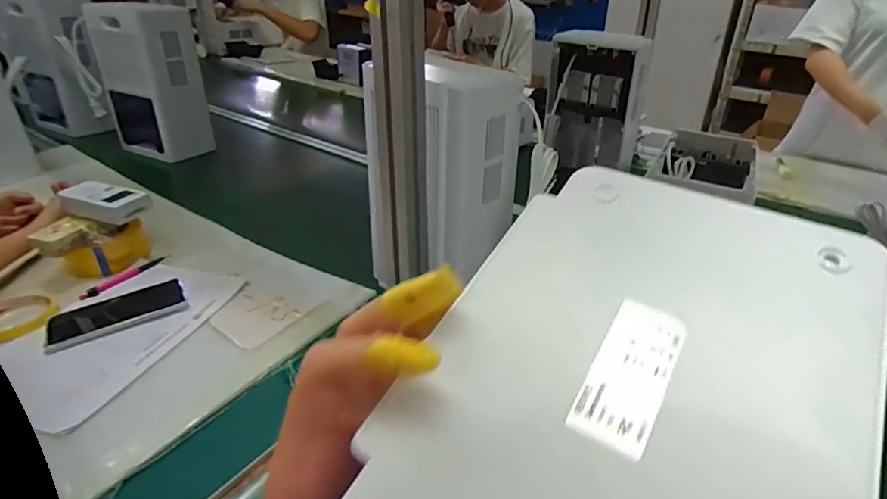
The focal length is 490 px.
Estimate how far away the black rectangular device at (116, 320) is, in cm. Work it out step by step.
Endpoints: (45, 336), (183, 290)
True size ~ 20.9 cm
Size in the image = sqrt((183 - 45)**2 + (336 - 290)**2) = 145 px
Distance = focal length * true size / size in the image = 490 * 20.9 / 145 = 70.6 cm
